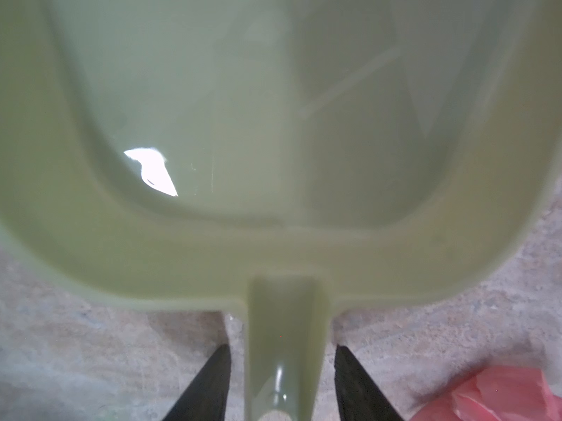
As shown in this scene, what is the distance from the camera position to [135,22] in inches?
2.14

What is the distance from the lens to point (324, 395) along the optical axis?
0.108 m

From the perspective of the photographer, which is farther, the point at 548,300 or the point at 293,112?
the point at 548,300

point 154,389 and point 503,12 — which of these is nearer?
point 503,12

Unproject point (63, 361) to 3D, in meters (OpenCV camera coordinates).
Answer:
(-0.080, 0.052, 0.084)

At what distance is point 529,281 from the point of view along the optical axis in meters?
0.097

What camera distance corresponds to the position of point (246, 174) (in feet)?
0.229

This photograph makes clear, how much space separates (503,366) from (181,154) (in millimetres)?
170

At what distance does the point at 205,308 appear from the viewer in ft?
0.217

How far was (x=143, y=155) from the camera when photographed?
0.066 meters

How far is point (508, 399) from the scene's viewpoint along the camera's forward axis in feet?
0.331

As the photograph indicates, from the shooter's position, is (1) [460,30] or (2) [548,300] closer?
(1) [460,30]

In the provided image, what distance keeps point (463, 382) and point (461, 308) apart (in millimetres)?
51

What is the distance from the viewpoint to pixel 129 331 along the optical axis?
83mm

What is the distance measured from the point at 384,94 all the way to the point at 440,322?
9.3 centimetres

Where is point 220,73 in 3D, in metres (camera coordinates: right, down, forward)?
(-0.015, -0.031, 0.059)

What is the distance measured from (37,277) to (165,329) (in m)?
0.041

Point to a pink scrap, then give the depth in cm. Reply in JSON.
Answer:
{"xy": [497, 397], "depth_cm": 10.3}
